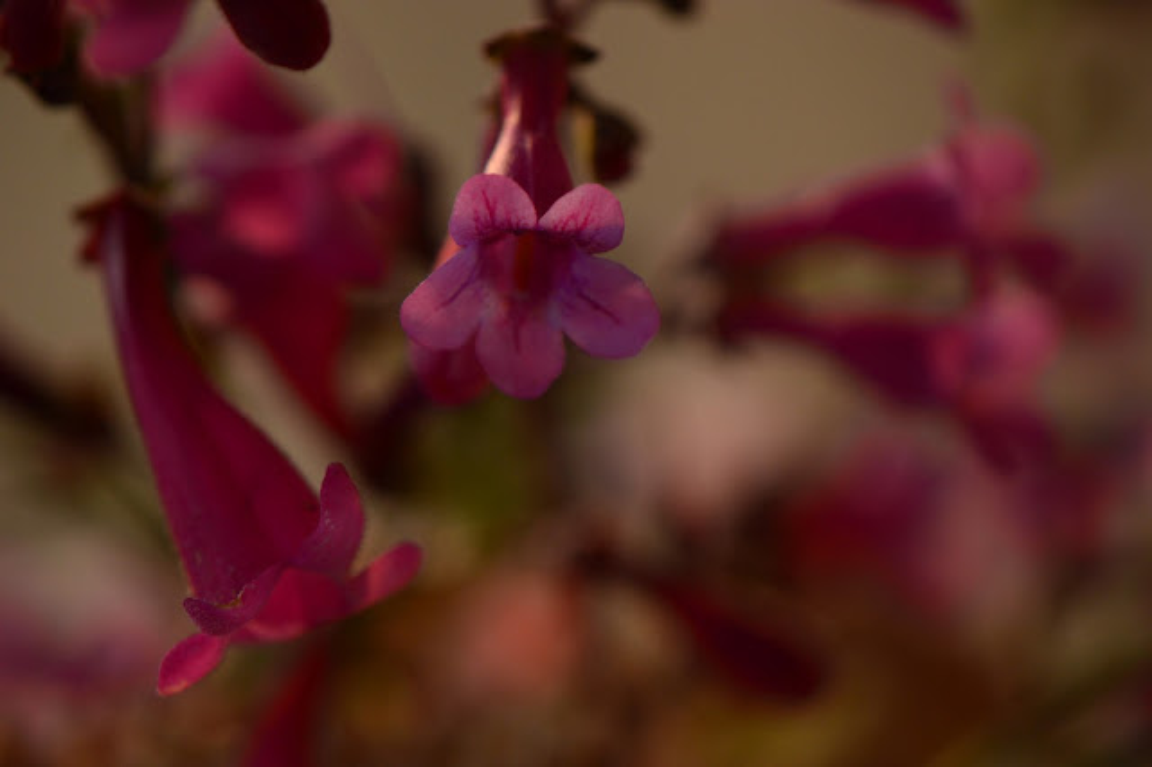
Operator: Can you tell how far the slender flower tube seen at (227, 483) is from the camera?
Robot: 2.8 inches
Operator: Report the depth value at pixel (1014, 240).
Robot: 3.4 inches
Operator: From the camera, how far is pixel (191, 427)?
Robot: 2.8 inches
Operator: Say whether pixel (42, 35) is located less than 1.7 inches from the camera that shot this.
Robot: no
